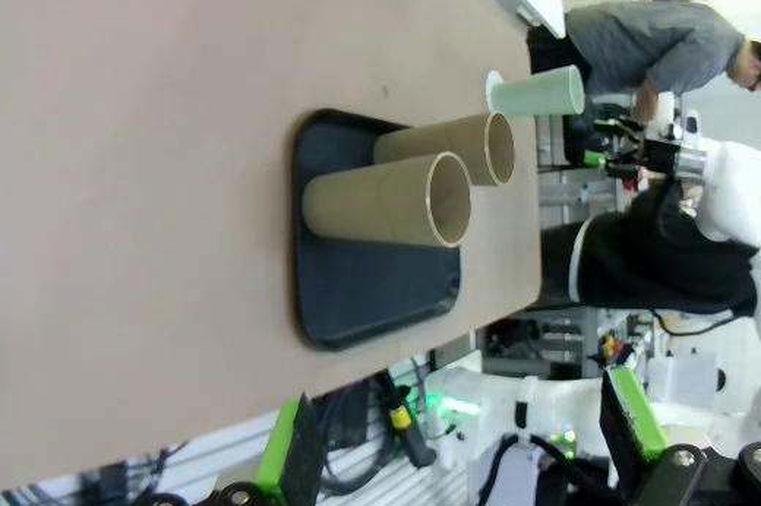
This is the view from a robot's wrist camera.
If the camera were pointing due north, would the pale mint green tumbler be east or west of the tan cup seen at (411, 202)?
East.
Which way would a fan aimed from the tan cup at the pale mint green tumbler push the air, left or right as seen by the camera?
Right.
